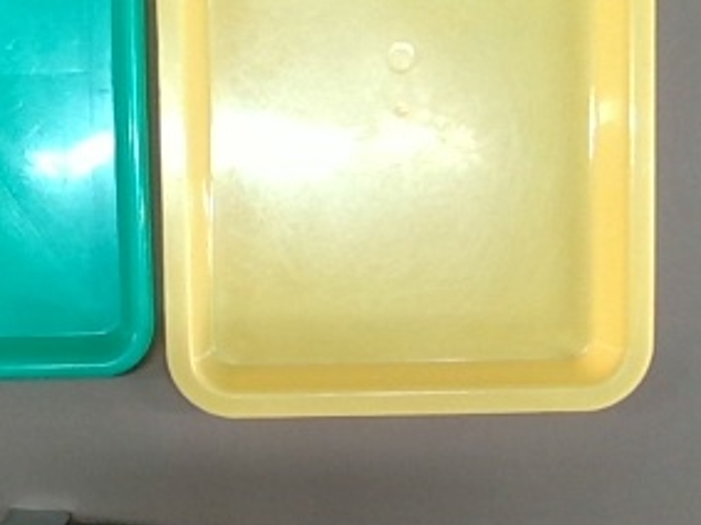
Find the real distance, not the image one, between the spot at pixel (588,516) and the spot at pixel (243,65). Answer: 32.5 centimetres
Quick one: depth of the spot at pixel (243,65)? Answer: 53.5 centimetres
Give me the depth of the spot at pixel (588,516). Answer: 56.3 centimetres
What is the depth value of the spot at pixel (575,229)? Answer: 55.4 centimetres
What's the camera depth reading for the spot at pixel (191,503)? Answer: 54.5 centimetres
Compute the depth of the spot at pixel (593,40) in camera coordinates. Answer: 54.8 centimetres
Range to the spot at pixel (404,221)? Answer: 54.6 centimetres
